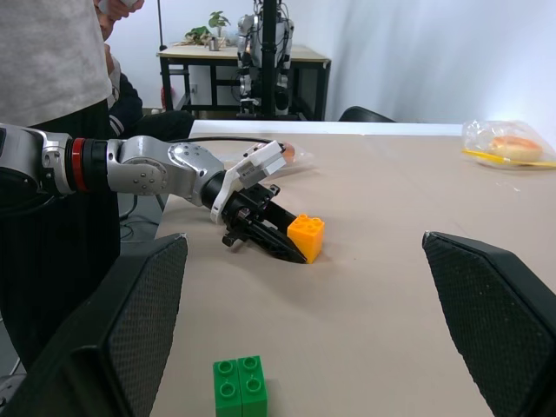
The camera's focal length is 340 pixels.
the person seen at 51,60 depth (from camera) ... 21.3 inches
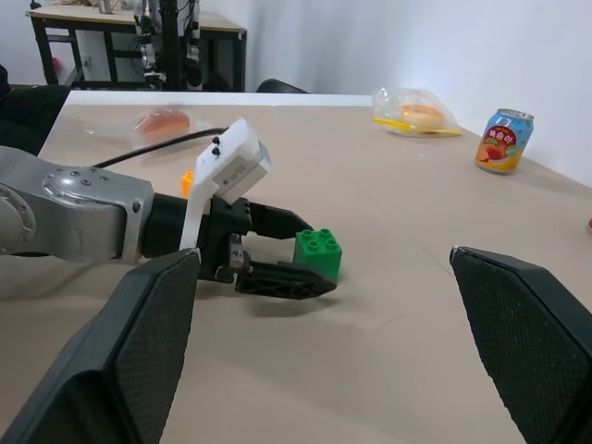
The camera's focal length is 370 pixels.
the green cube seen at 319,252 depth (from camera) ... 10.8 inches
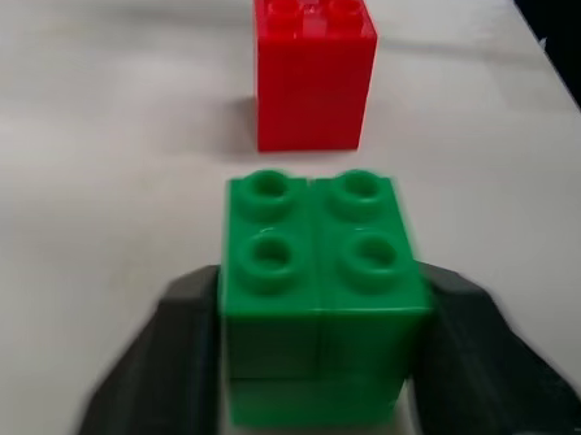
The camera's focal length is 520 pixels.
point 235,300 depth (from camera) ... 3.1 inches
